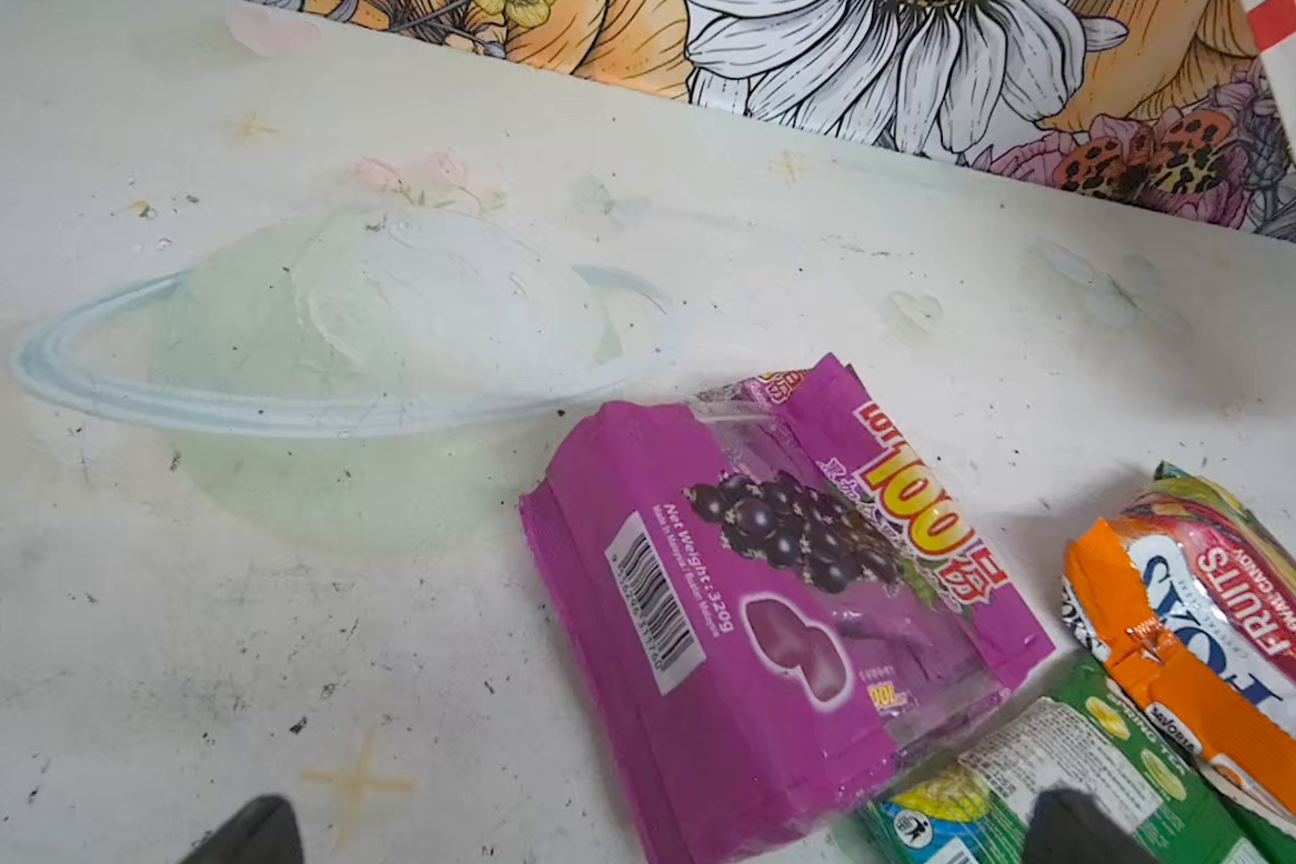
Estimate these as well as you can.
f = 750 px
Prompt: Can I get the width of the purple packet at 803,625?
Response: 0.147 m

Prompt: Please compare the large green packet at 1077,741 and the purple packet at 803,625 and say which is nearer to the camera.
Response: The purple packet

